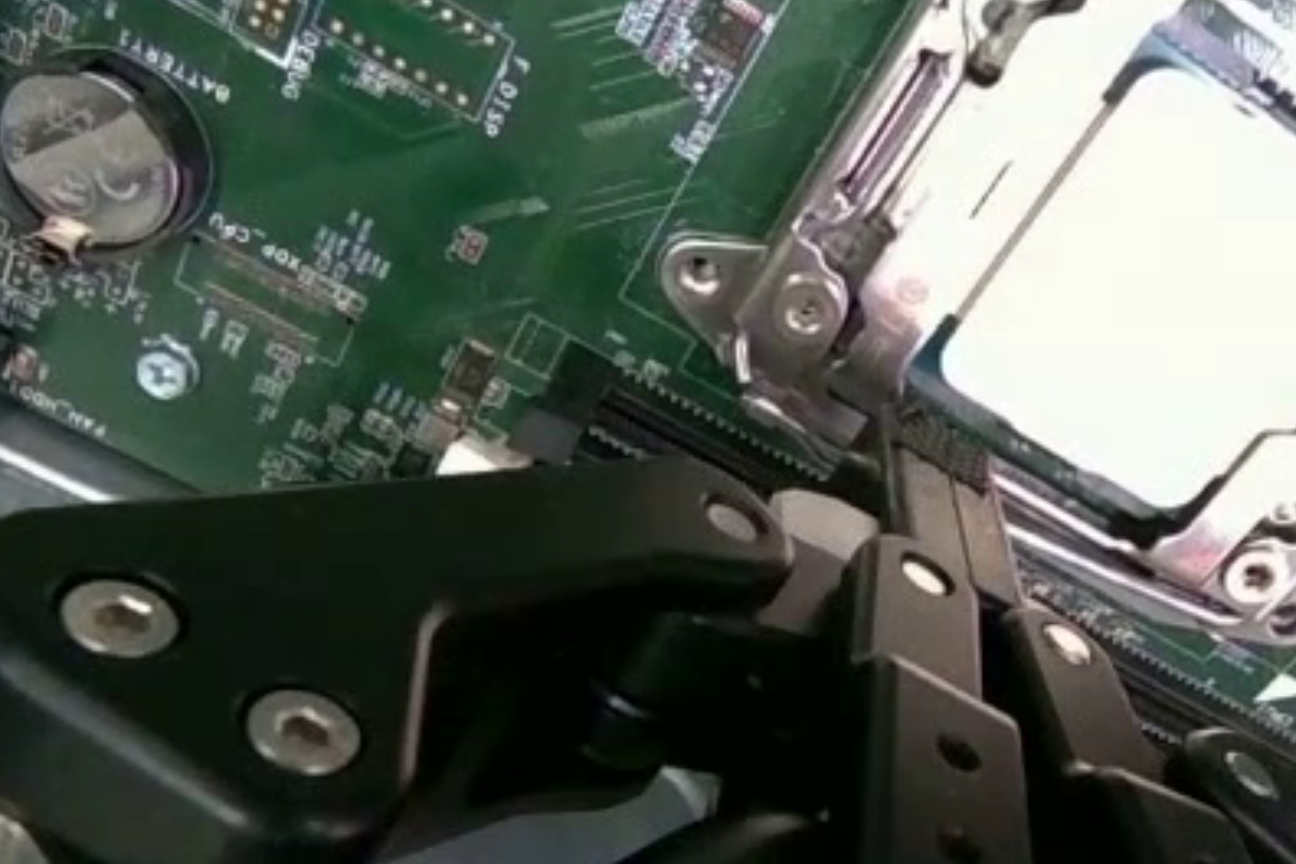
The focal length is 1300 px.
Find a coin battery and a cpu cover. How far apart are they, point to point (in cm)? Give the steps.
Coin battery: pixel (90, 152), depth ≈ 14.4 cm
Cpu cover: pixel (832, 296), depth ≈ 15.0 cm
Offset across the image ≈ 8.5 cm
Depth offset = 15.0 − 14.4 = 0.6 cm
Distance = √(offset across the image² + depth offset²) = √(8.5² + 0.6²) = 8.5 cm
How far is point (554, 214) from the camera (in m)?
0.153
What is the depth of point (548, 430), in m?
0.150
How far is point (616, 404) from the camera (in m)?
0.160
